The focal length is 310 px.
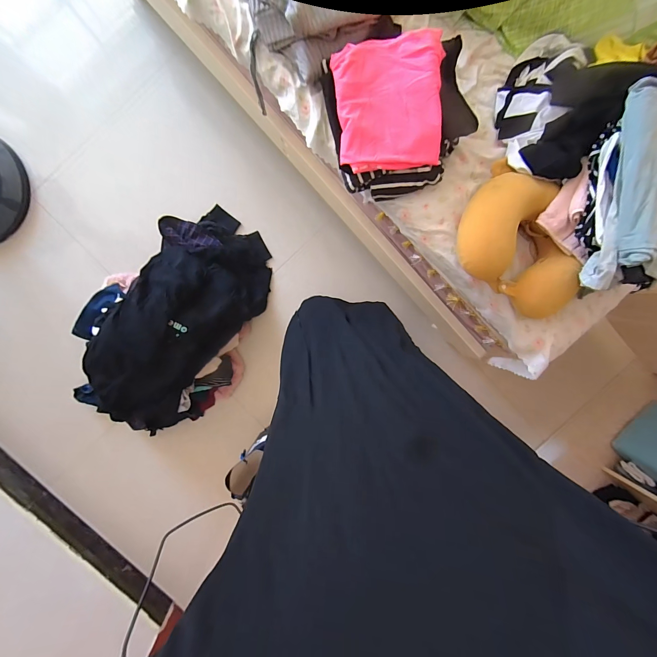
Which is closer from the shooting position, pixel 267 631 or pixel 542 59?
pixel 267 631

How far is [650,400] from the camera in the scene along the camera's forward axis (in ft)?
3.760

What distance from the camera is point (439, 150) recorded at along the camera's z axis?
1.874ft

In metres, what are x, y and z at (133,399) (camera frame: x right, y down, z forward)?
(-0.594, 0.217, 0.937)

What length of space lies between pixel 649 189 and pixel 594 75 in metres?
0.254

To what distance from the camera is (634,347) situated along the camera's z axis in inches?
44.04

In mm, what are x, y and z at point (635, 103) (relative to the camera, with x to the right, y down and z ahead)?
(487, -357, 487)

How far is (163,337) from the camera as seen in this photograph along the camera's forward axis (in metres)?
0.935

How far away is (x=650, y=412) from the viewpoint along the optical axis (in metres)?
1.131

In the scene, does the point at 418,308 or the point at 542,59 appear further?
the point at 418,308

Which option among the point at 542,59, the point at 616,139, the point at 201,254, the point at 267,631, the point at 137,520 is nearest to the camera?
the point at 267,631

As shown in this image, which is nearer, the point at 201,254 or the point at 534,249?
the point at 534,249

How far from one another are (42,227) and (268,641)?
151.8cm

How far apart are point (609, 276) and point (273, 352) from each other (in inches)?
38.65

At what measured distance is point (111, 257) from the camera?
1135 millimetres

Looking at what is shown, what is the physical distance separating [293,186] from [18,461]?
147.3cm

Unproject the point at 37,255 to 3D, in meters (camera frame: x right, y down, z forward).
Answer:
(-1.112, -0.279, 1.175)

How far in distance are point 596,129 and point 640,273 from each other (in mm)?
280

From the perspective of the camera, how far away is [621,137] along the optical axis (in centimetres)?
51.5

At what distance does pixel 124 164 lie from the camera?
3.615 ft

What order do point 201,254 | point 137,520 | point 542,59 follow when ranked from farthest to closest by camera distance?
1. point 137,520
2. point 201,254
3. point 542,59

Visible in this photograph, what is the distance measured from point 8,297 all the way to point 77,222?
1.417 feet

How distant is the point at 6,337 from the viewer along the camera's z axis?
3.875 feet
